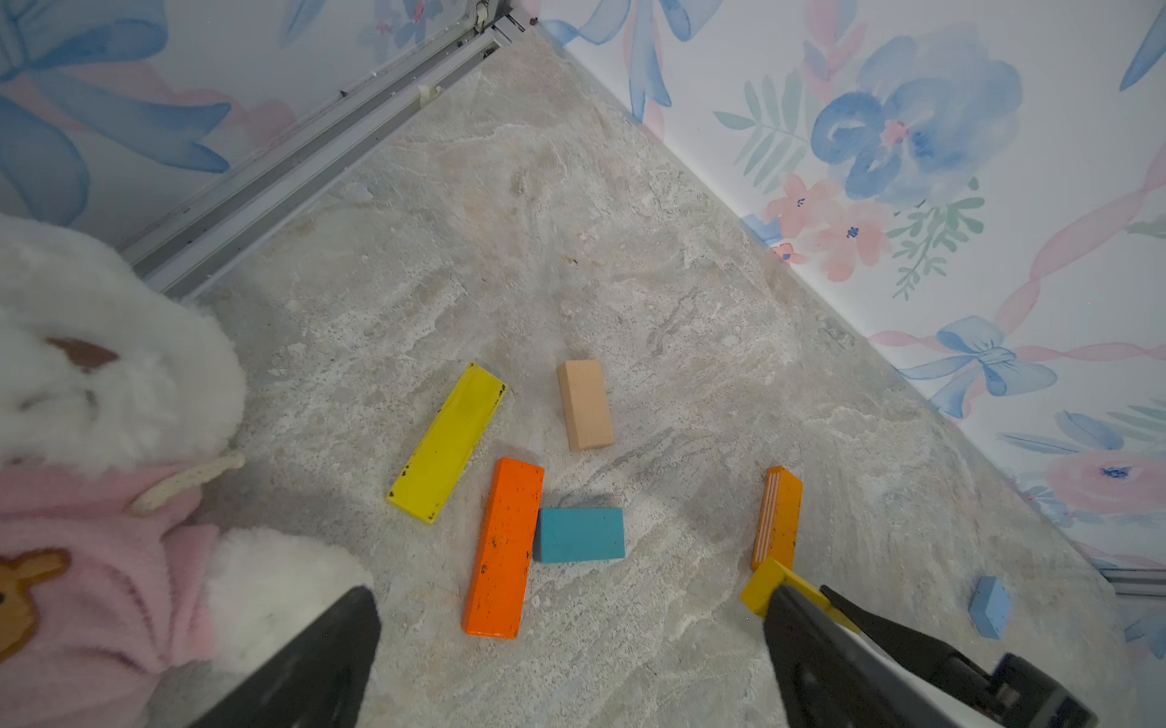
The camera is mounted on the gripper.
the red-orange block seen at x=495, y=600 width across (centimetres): 3.1
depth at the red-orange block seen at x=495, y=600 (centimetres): 22.3
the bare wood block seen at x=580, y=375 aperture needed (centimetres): 3.2
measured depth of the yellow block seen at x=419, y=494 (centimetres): 22.3
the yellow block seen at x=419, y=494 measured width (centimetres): 2.8
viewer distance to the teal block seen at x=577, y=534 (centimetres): 25.5
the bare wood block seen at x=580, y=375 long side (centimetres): 5.9
